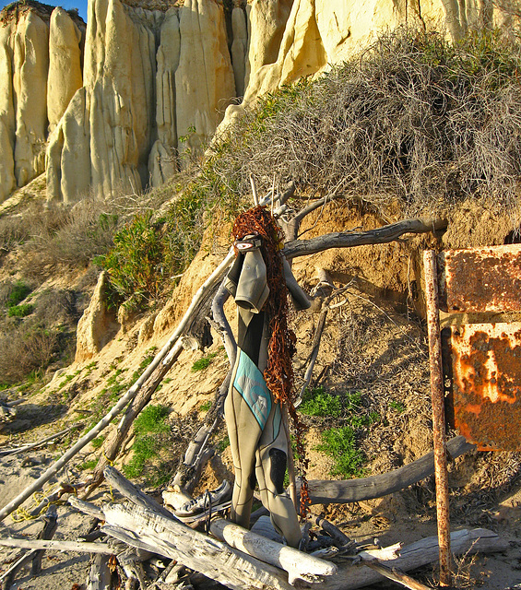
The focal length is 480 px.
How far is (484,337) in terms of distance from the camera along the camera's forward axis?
2432 mm

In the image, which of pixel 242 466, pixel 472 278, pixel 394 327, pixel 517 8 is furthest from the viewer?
pixel 517 8

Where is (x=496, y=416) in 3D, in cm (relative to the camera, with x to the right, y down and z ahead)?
(119, 61, 240)

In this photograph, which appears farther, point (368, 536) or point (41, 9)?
point (41, 9)

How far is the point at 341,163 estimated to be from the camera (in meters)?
6.73

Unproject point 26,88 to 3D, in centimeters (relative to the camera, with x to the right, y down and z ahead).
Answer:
(-964, -852, 1956)

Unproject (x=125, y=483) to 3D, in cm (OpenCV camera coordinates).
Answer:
(-103, 144, 364)

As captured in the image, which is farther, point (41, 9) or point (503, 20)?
point (41, 9)

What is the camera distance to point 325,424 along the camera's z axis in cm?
522

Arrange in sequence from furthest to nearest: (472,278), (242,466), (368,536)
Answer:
1. (368,536)
2. (242,466)
3. (472,278)

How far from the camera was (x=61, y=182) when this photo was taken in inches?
686

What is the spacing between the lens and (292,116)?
7.19 meters

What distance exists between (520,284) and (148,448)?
14.4 ft

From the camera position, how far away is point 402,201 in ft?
22.0

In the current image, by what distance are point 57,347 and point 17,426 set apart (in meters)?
2.66

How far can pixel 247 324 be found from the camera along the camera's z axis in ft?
10.1

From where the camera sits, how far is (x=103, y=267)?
10.7 m

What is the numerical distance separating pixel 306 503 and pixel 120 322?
21.2 ft

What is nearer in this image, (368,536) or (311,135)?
(368,536)

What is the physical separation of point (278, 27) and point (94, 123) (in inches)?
295

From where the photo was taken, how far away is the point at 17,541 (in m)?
3.86

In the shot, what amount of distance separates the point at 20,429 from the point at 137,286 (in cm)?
310

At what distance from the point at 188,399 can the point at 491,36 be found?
7132 mm
